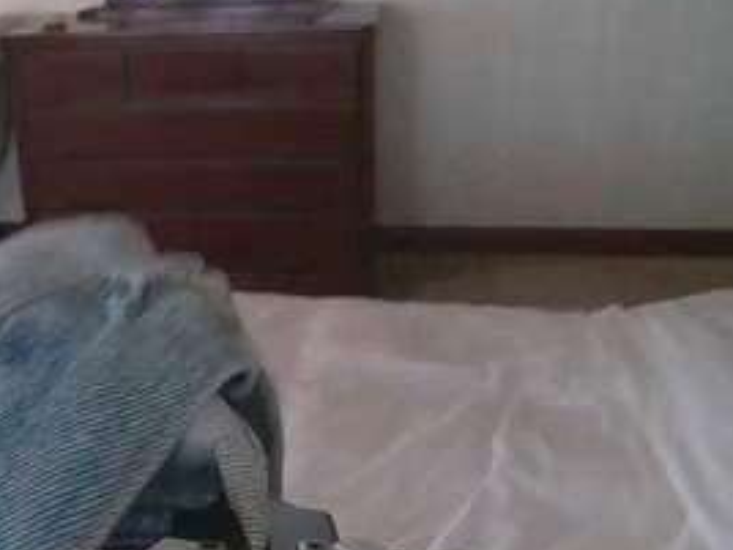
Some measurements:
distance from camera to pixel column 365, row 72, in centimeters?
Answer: 328.4 centimeters
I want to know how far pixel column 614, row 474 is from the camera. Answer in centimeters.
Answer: 140.7 centimeters
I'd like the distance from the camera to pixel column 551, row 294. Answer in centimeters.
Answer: 357.9 centimeters
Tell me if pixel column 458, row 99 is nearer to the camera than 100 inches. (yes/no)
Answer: no
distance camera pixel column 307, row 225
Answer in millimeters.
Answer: 3441 millimeters
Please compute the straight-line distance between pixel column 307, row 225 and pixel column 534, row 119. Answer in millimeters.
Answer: 944 millimeters
